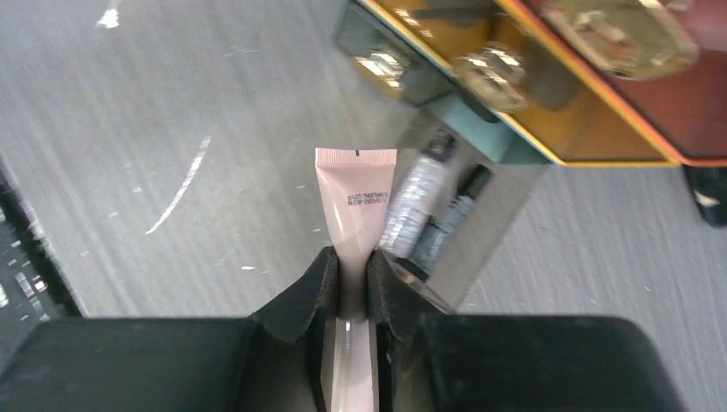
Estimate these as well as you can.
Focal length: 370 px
**Question:** What's the as-the-crow-flies distance from the spot at pixel (191, 251) to the pinkish tube @ (356, 193)?
(a) 7.2 inches (b) 10.6 inches
**Answer:** (a) 7.2 inches

**Question:** Depth of the pinkish tube @ (356, 193) from the viewer?
(a) 5.2 inches (b) 2.6 inches
**Answer:** (a) 5.2 inches

**Question:** The spot at pixel (191, 251) — depth?
(a) 10.5 inches (b) 6.5 inches
**Answer:** (a) 10.5 inches

**Question:** What depth does the camera see the spot at pixel (118, 156) at?
(a) 9.9 inches (b) 21.1 inches
**Answer:** (a) 9.9 inches

**Question:** What's the depth to the spot at pixel (144, 127)?
(a) 9.9 inches (b) 4.5 inches (c) 21.5 inches
**Answer:** (a) 9.9 inches

